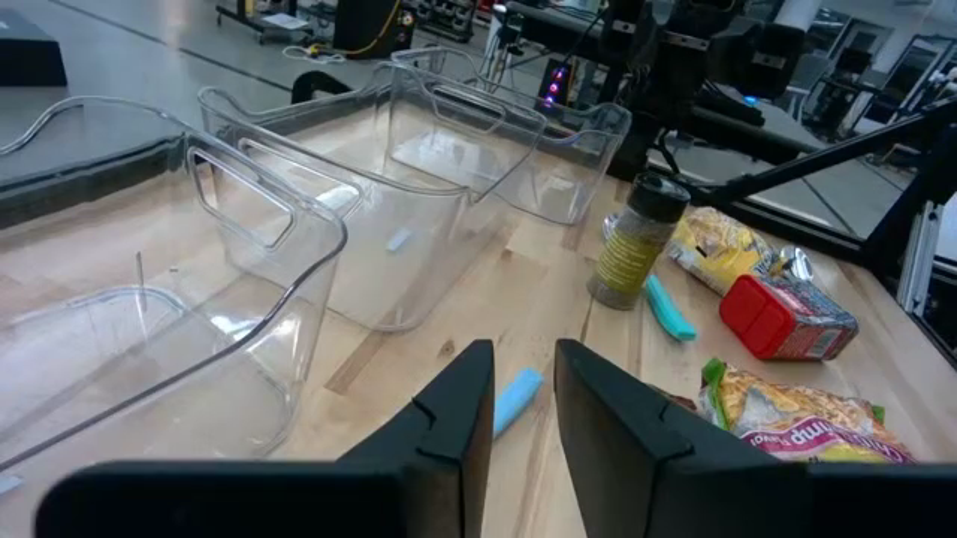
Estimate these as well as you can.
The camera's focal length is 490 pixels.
* **the dark-capped spice jar actual length:** 4 inches.
